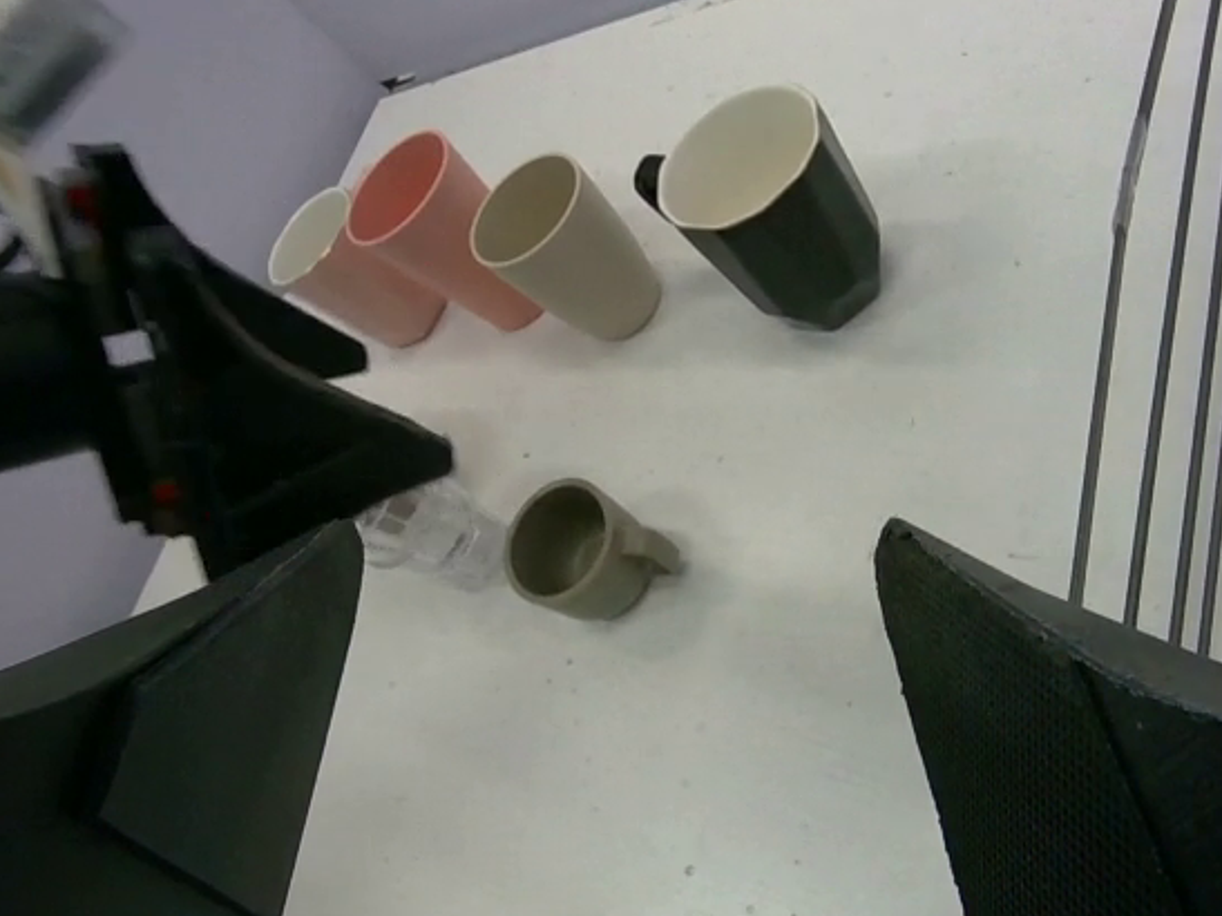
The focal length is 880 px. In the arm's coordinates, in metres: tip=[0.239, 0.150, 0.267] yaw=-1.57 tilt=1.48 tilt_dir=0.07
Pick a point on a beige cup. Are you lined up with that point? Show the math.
Beige cup: at (537, 204)
Where the gripper would land if lowered straight down: (1005, 778)
Gap right in the image ≈ -0.174 m
Gap up in the image ≈ 0.326 m
Image right, in the arm's axes = (cos(yaw), sin(yaw)) = (cos(-1.57), sin(-1.57)) = (0.001, -1.000)
Image up, in the arm's axes = (-sin(yaw), cos(yaw)) = (1.000, 0.001)
Move = gap right * image right + gap up * image up = -0.174 * (0.001, -1.000) + 0.326 * (1.000, 0.001) = (0.326, 0.174) m
Target = tip + move = (0.239, 0.150) + (0.326, 0.174) = (0.565, 0.324) m
Distance to move = sqrt(0.326^2 + 0.174^2) = 0.370 m
Lined up (within 0.02 m)? 0.370 >= 0.02, so no
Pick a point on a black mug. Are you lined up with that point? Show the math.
Black mug: at (778, 148)
Where the gripper would land if lowered straight down: (1005, 778)
Gap right in the image ≈ -0.017 m
Gap up in the image ≈ 0.258 m
Image right, in the arm's axes = (cos(yaw), sin(yaw)) = (cos(-1.57), sin(-1.57)) = (0.001, -1.000)
Image up, in the arm's axes = (-sin(yaw), cos(yaw)) = (1.000, 0.001)
Move = gap right * image right + gap up * image up = -0.017 * (0.001, -1.000) + 0.258 * (1.000, 0.001) = (0.258, 0.017) m
Target = tip + move = (0.239, 0.150) + (0.258, 0.017) = (0.497, 0.167) m
Distance to move = sqrt(0.258^2 + 0.017^2) = 0.259 m
Lined up (within 0.02 m)? 0.259 >= 0.02, so no
